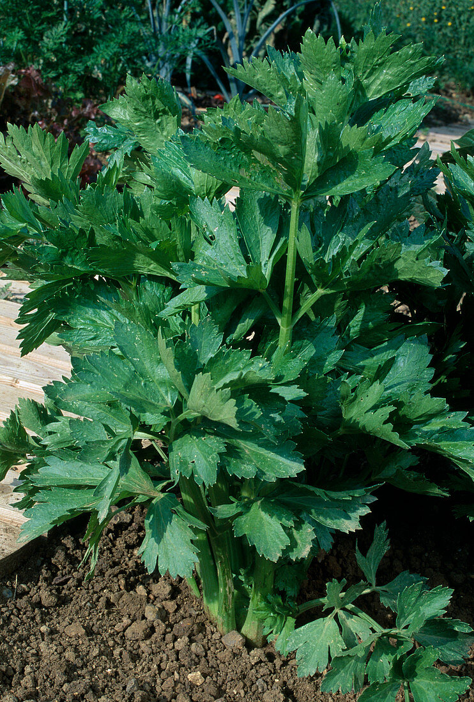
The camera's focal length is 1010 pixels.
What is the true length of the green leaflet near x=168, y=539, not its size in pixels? ~7.1 centimeters
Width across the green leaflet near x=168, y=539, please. ~4.5 centimeters
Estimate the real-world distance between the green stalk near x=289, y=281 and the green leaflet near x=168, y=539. ~24.2 centimeters
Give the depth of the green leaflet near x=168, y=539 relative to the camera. ~85.6 centimeters
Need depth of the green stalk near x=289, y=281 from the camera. ~83.6 centimeters
